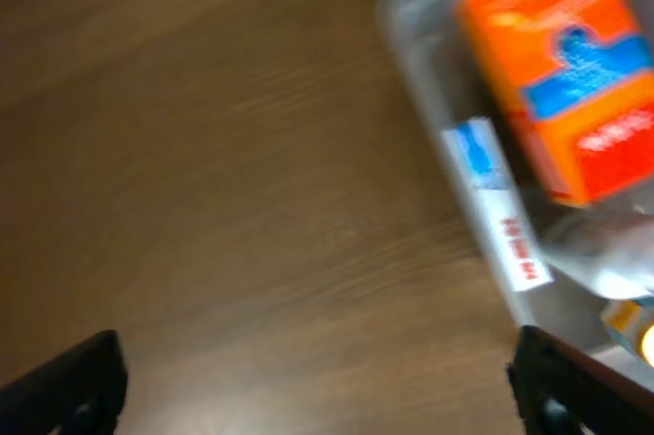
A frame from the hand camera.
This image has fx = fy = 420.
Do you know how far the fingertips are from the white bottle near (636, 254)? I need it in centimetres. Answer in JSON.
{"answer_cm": 21.0}
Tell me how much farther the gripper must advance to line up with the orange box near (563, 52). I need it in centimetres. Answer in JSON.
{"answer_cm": 17.9}
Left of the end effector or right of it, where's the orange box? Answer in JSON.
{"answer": "right"}
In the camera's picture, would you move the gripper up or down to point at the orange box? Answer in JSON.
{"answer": "up"}
